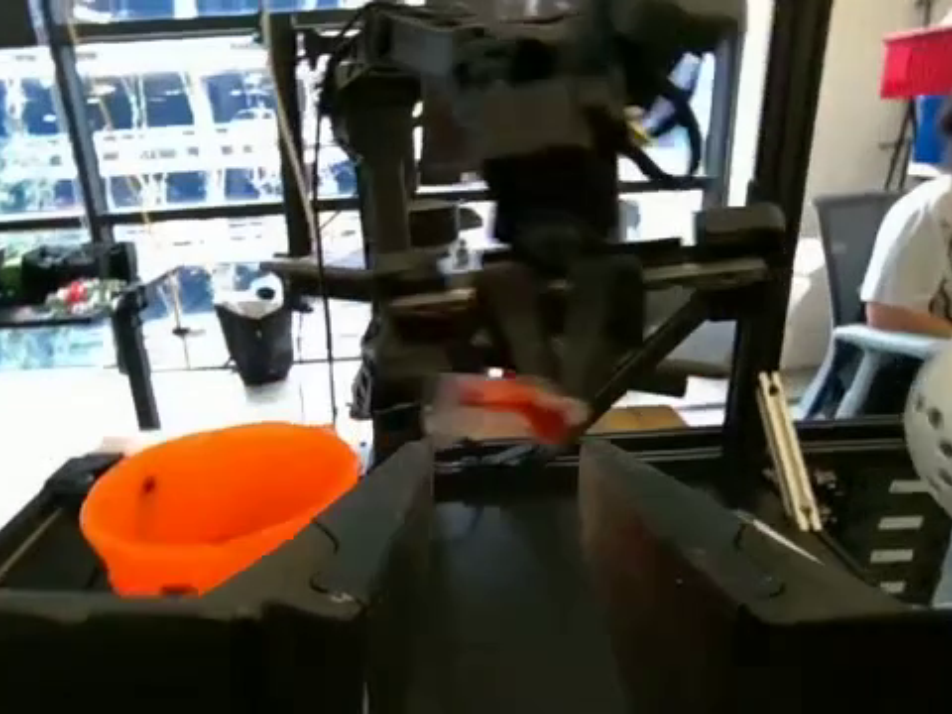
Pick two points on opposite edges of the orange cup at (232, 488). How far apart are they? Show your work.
True size: about 17.2 cm
Edge pixels: (102, 559), (334, 434)
Apparent size = sqrt((334 - 102)^2 + (559 - 434)^2) = 264 px
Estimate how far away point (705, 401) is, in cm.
81.4
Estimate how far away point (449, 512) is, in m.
0.618
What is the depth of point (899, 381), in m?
1.506
